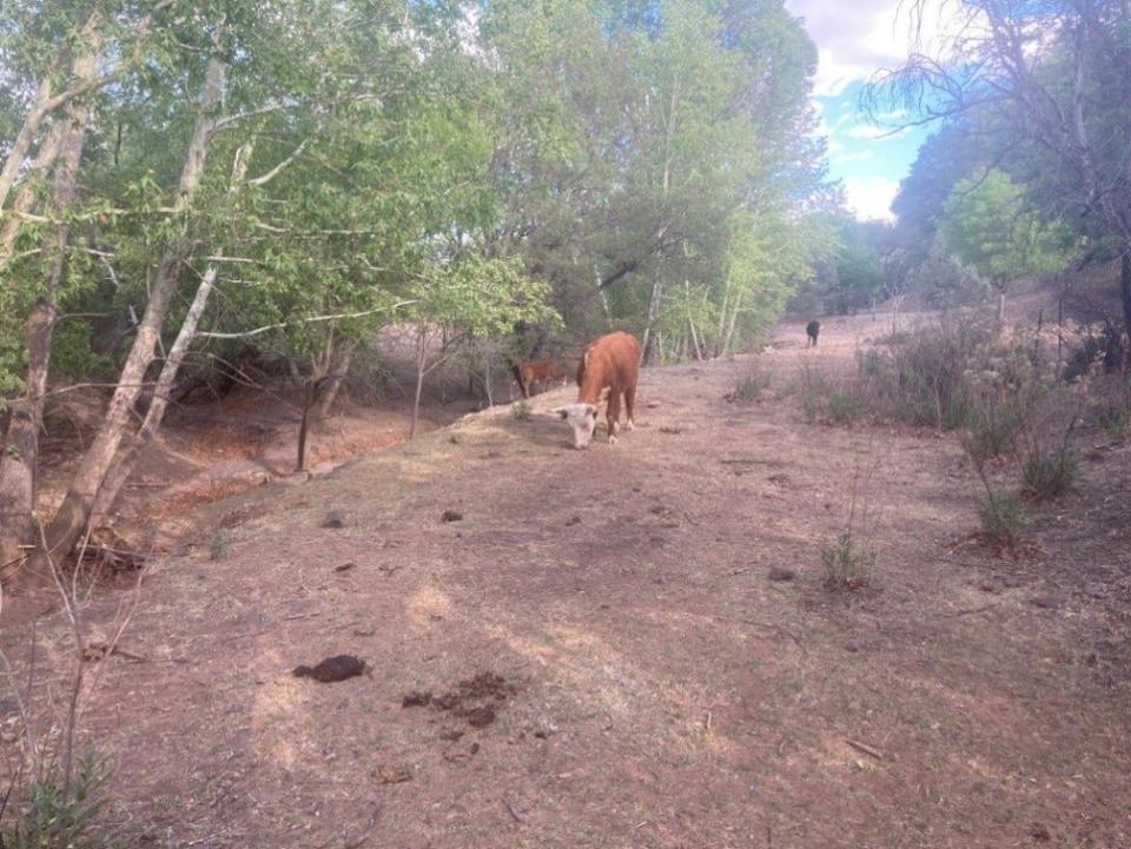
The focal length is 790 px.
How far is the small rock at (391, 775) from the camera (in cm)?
333.0
